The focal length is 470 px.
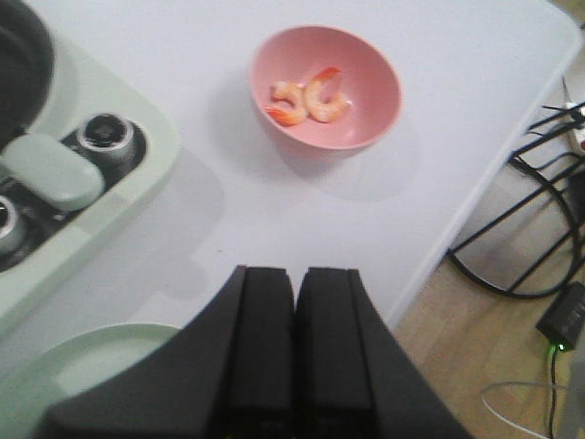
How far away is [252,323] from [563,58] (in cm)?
63.2

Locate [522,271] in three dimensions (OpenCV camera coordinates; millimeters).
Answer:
(698, 158, 1442)

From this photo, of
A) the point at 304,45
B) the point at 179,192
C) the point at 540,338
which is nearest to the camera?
the point at 179,192

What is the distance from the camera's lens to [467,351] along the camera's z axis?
1284mm

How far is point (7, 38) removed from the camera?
0.347 metres

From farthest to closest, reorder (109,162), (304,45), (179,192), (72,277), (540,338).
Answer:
1. (540,338)
2. (304,45)
3. (179,192)
4. (72,277)
5. (109,162)

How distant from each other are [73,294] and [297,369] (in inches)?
11.73

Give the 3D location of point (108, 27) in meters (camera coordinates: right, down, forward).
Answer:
(-0.177, -0.185, 0.451)

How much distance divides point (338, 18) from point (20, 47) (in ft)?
1.067

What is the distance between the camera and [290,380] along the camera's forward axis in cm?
7.8

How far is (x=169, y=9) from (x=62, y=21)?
103 millimetres

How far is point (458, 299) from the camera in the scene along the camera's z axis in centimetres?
135.1

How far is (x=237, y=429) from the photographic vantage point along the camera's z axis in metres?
0.074

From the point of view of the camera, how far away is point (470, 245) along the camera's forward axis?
1449 mm

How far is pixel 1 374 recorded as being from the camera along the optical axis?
30.6 cm

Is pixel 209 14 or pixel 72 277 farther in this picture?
pixel 209 14

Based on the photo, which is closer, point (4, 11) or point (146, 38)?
point (4, 11)

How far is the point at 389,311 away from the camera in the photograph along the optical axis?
38.4 centimetres

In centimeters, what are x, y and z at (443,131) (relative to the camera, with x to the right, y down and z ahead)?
(15.5, -9.1, 48.3)

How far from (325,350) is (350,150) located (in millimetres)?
302

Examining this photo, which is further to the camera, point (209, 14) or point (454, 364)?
point (454, 364)

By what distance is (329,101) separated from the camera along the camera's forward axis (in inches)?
17.57

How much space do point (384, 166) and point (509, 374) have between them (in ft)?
3.501
